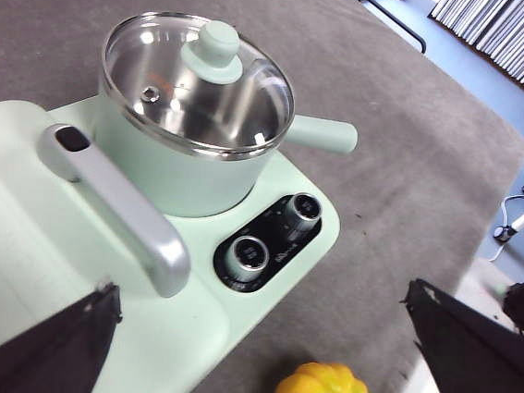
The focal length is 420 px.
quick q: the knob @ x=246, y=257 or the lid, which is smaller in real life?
the knob
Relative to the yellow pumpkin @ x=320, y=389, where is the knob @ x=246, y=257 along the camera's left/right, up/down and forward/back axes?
left by 57 mm, up by 99 mm, forward by 15 mm
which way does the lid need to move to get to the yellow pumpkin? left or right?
right
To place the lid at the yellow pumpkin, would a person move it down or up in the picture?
down
